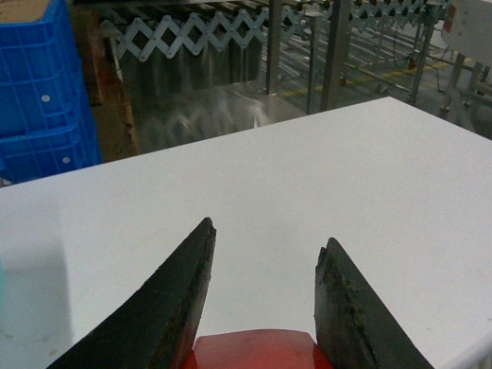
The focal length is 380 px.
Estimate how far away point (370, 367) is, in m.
0.067
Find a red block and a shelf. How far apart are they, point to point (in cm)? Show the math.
Red block: pixel (252, 359), depth ≈ 6.9 cm
Shelf: pixel (341, 18), depth ≈ 107.9 cm
Gap in the image plane ≈ 53.7 cm
Depth gap = 107.9 - 6.9 = 101.0 cm
Distance = √(gap in the image plane² + depth gap²) = √(53.7² + 101.0²) = 114.4 cm
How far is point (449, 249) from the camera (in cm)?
45.4
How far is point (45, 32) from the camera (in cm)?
51.6
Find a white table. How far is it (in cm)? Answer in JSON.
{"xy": [322, 178], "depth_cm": 58.3}
